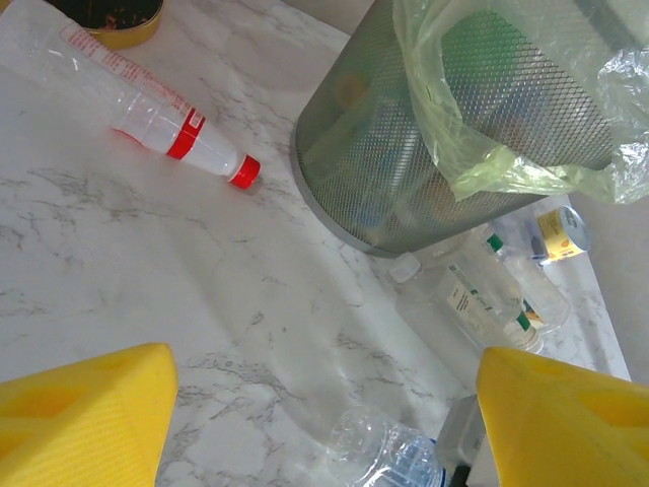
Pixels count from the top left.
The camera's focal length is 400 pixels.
Question: Please report the left/right offset of the pale green bag near [507, 152] from the gripper. [m] Tell me briefly.
Answer: 0.114 m to the right to line up with the pale green bag near [507, 152].

Question: The pale green bag near [507, 152]: how far in front of the fingers, along the direction the hand points? [m] Tell me briefly.
Answer: Approximately 0.183 m.

